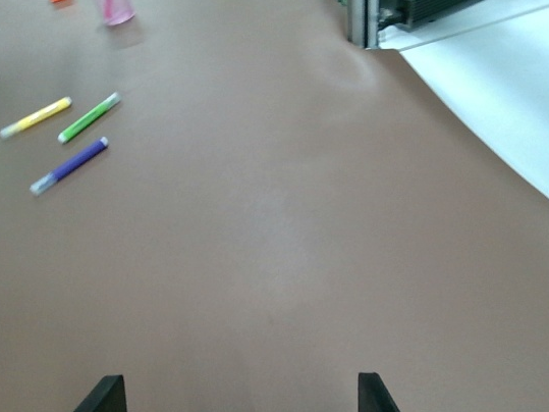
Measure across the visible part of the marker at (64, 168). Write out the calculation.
True span ~ 13.4 cm
Endpoints: (31, 192), (107, 140)
Span in pixels = sqrt((107 - 31)**2 + (192 - 140)**2) = 92 px
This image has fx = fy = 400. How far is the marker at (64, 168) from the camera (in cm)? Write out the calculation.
Distance from the camera = focal length * true span / span in pixels = 400 * 13.4 / 92 = 58.3 cm
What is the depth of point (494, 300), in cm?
35.3
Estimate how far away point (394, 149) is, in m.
0.501
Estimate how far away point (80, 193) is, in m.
0.560
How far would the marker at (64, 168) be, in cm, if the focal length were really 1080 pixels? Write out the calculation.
Distance from the camera = focal length * true span / span in pixels = 1080 * 13.4 / 92 = 157.3 cm
